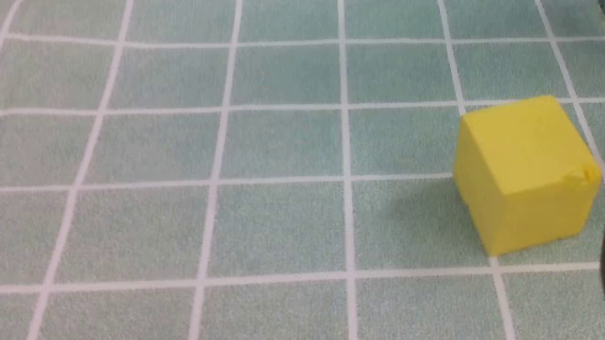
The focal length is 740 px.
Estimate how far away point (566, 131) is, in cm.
23.9
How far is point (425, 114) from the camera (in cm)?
29.6
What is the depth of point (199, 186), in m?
0.266
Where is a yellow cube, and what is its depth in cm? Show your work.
Position in the image: (524, 173)
Edges: (510, 103), (545, 243)
Size in pixels = sqrt((545 - 510)^2 + (243 - 103)^2) = 144 px
True size: about 4.8 cm
Distance = focal length * true size / size in pixels = 740 * 4.8 / 144 = 24.7 cm
